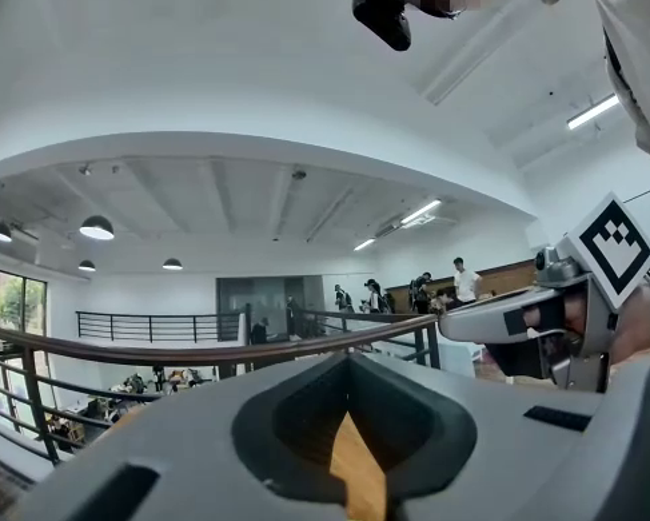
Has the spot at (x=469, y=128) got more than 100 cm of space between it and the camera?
Yes.
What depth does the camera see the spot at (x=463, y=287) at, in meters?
Roughly 3.702 m.
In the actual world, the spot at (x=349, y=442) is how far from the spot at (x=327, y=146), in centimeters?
Roughly 149.8 cm.
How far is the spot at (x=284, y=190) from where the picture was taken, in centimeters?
Roughly 407.2 cm.
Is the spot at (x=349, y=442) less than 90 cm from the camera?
Yes.
